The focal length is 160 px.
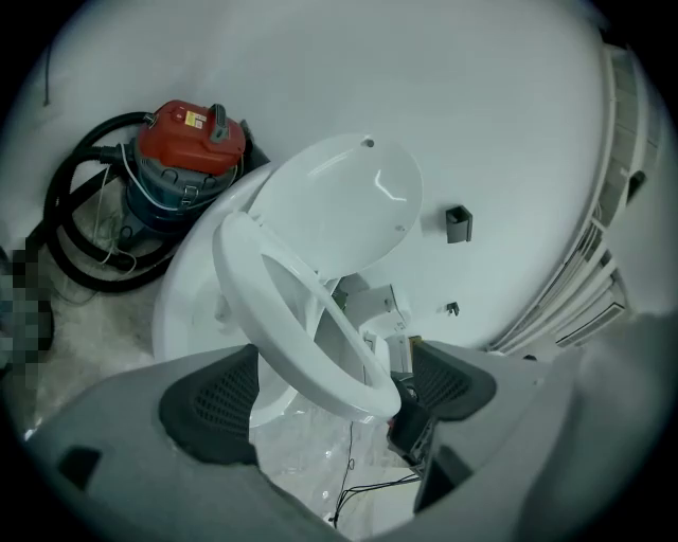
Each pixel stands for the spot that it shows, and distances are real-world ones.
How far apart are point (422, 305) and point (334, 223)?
4.838 feet

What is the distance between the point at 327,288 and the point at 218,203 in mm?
397

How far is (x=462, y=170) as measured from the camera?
0.56 meters

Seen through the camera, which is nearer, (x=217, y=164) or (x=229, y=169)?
(x=217, y=164)

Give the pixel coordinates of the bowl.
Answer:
(191,307)

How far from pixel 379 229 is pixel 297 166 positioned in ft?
0.91

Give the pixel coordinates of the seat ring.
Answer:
(307, 327)

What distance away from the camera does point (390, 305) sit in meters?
0.84

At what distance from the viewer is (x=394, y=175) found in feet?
1.13

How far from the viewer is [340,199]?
0.38m

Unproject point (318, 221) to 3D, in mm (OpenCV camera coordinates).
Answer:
(-55, -123, 409)

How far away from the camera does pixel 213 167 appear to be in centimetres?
31.2

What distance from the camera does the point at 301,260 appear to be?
461 mm

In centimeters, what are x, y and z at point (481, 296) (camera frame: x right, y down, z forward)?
(157.3, 31.7, 141.8)

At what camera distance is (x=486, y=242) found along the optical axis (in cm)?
86.7

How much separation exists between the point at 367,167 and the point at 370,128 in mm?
342

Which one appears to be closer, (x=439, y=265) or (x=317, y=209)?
(x=317, y=209)

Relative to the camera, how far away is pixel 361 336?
0.84m

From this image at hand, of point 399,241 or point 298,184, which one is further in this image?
point 399,241
